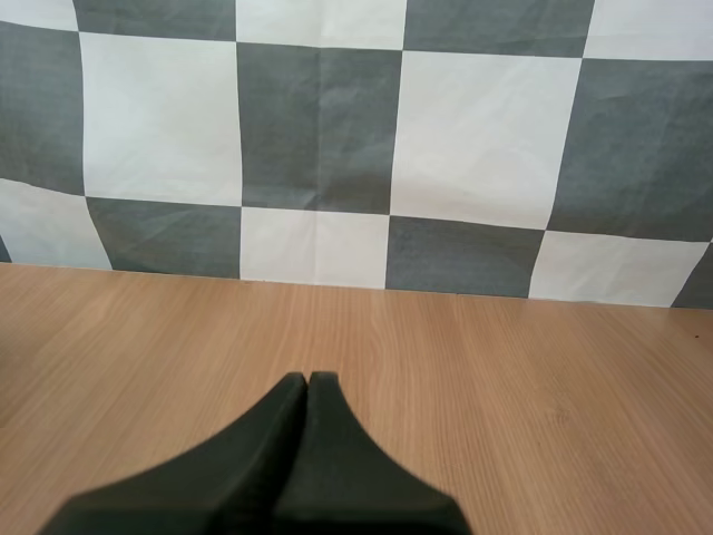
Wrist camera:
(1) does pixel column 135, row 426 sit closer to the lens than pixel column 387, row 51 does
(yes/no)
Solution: yes
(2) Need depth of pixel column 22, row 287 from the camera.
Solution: 431 millimeters
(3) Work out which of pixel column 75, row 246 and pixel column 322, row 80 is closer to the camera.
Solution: pixel column 322, row 80
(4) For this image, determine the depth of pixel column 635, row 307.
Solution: 470 millimeters
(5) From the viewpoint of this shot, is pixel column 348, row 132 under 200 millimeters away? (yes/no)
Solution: no
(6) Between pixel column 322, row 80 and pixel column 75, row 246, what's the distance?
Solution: 331 millimeters
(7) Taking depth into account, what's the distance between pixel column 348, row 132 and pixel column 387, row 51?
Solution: 80 millimeters
